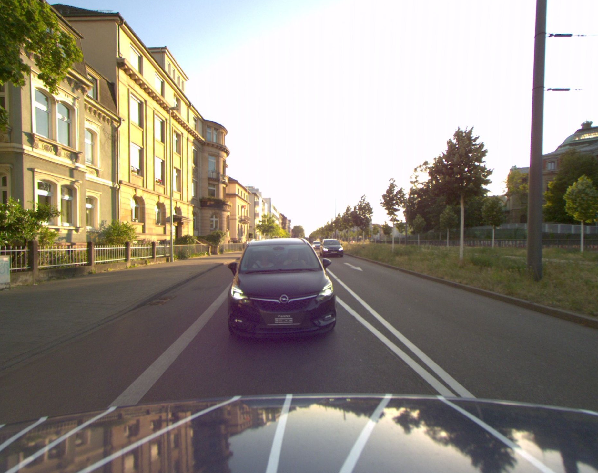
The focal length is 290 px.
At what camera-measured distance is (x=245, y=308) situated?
4197 mm

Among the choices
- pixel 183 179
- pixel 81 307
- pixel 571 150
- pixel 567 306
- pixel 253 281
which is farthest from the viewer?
pixel 571 150

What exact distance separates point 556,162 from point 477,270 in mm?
75660

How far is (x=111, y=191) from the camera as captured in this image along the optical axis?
18895 mm

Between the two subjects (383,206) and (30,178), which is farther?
(383,206)

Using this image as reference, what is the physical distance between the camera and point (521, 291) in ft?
23.5

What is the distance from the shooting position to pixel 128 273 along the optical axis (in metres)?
13.5

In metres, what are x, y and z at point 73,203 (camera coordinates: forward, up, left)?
(14.22, 1.64, 11.16)

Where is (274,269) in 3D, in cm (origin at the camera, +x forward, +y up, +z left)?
(675, -76, 57)

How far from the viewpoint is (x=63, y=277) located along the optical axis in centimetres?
1044

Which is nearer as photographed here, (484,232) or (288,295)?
(288,295)

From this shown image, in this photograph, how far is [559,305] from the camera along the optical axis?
252 inches

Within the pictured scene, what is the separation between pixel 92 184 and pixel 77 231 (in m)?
4.36

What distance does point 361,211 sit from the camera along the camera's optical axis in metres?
32.4

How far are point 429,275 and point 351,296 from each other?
15.3 feet

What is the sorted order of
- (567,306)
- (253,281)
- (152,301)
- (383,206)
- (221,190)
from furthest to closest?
(221,190), (383,206), (152,301), (567,306), (253,281)

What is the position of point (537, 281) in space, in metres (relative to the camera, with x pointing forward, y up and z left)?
(8.83, -1.35, -7.00)

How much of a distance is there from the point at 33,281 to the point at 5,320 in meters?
4.33

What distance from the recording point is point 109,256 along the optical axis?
51.0 ft

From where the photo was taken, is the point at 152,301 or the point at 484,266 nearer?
the point at 152,301

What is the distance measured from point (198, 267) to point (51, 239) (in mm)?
7152

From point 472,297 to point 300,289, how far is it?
5.79m

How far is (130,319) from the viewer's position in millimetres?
6572
